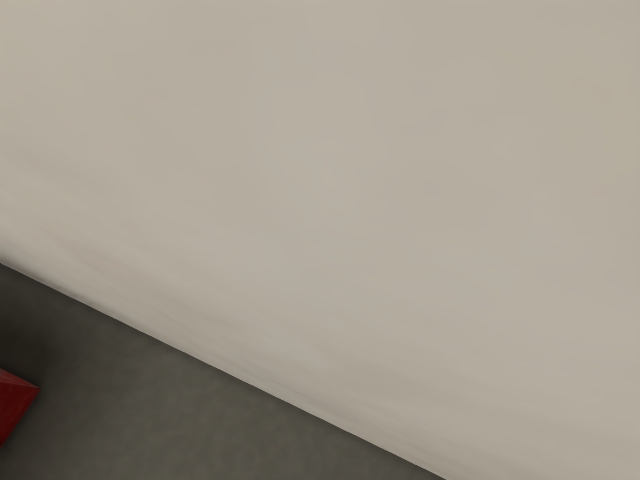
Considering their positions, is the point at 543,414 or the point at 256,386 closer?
the point at 543,414

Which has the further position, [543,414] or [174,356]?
[174,356]

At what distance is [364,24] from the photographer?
0.12 meters

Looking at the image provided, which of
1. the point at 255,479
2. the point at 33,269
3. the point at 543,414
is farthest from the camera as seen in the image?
the point at 255,479

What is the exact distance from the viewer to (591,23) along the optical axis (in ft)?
0.33

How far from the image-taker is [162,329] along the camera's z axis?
1.17 m

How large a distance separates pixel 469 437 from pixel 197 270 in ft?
1.50

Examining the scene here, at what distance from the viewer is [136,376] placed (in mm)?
1507

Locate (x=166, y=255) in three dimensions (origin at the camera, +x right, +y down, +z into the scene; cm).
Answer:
(-16.0, 1.6, 45.2)

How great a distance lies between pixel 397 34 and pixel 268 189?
0.413ft

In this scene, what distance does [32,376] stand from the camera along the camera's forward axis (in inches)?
57.68

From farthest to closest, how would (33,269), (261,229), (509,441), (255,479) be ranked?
(255,479) > (33,269) > (509,441) > (261,229)

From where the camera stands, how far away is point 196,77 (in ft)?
0.58

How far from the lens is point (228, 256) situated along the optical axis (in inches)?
14.41

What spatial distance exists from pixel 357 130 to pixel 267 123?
4.2 cm

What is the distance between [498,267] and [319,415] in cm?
136.0

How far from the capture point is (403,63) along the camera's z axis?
130 mm

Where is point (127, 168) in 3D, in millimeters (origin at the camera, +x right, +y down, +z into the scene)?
(-130, -48, 293)

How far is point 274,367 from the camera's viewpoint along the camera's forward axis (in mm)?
863

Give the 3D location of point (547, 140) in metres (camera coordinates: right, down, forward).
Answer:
(0.069, -0.030, 0.132)

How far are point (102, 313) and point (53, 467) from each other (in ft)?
1.64

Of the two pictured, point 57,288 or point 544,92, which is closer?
point 544,92

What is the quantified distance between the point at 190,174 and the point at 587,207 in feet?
0.67
